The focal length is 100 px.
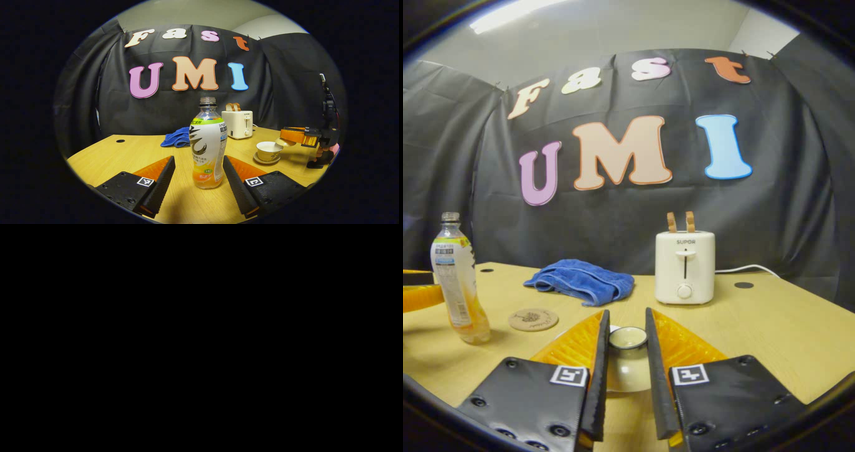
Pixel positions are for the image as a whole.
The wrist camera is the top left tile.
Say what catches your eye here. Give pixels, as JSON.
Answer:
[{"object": "water bottle", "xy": [207, 146]}, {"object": "teacup", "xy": [269, 150]}, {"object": "lid", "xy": [283, 142]}]

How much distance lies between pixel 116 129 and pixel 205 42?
1.257 metres

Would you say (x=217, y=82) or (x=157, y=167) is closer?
(x=157, y=167)

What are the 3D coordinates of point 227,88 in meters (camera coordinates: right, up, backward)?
(0.246, 0.253, -0.843)

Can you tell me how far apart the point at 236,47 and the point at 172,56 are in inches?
28.48

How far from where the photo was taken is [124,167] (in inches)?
8.36

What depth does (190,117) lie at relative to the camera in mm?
792

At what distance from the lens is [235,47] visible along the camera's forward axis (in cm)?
83.3

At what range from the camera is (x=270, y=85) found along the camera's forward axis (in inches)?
34.48

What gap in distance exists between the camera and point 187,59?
0.723 metres

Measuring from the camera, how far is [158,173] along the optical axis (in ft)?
0.284

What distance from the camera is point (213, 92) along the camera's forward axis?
0.821 m

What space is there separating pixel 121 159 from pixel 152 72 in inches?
29.37

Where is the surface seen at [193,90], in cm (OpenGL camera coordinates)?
(-4.9, 21.8, -77.5)

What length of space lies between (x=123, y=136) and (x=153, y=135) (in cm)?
26.5

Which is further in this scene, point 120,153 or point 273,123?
point 273,123

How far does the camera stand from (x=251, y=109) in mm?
869

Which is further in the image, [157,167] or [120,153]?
[120,153]
